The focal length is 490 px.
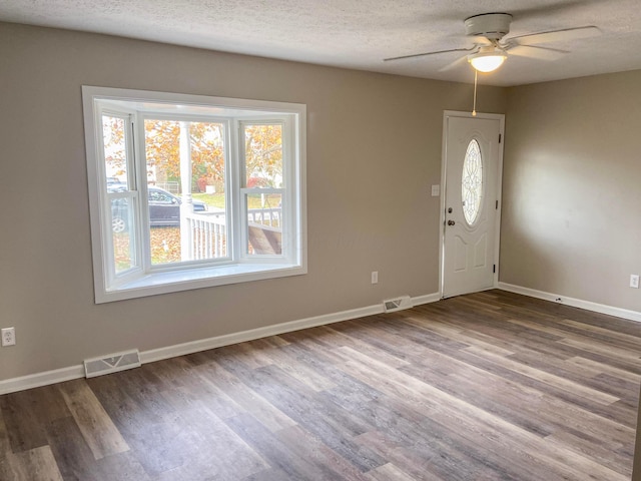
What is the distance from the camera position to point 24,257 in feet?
10.5

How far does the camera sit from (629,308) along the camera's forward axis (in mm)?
4797

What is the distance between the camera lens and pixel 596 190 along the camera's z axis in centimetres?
498

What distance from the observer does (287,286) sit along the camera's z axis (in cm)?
441

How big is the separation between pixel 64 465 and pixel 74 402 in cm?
71

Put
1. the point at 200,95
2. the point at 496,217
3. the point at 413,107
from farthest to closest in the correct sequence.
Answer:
the point at 496,217, the point at 413,107, the point at 200,95

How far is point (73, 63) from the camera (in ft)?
10.6

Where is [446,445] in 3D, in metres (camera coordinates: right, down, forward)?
(0.67, 1.09, 2.63)

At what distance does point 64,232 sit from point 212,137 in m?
1.54

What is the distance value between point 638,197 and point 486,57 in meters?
2.68

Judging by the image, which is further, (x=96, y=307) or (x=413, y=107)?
(x=413, y=107)

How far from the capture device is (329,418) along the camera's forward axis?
2.92m

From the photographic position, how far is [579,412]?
9.79 feet

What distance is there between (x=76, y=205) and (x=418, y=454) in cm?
266

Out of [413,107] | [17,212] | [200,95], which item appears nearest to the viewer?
[17,212]

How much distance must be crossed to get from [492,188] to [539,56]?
2.04 m

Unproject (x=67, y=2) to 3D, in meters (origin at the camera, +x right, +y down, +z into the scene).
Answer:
(-1.34, -1.26, 2.62)

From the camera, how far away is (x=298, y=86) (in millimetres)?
4242

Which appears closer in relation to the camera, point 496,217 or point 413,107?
point 413,107

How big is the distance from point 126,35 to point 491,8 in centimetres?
234

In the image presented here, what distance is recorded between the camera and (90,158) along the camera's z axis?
11.0 ft

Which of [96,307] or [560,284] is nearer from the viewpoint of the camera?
[96,307]

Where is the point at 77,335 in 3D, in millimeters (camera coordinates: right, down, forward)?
(-1688, 658, 3434)
